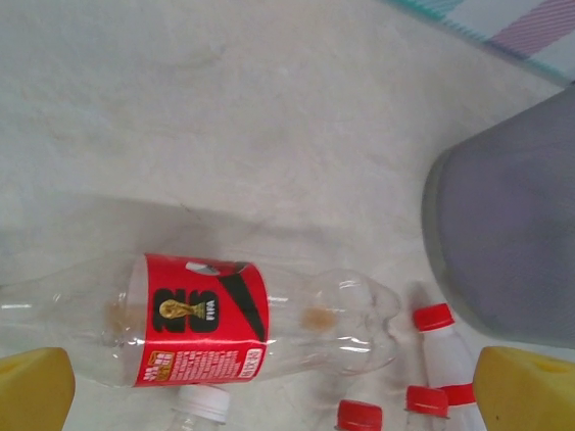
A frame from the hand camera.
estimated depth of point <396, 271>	35.7 cm
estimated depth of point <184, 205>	27.4 cm
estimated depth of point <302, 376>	29.0 cm
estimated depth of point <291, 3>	36.6 cm
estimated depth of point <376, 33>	41.6 cm
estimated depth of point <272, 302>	22.2 cm
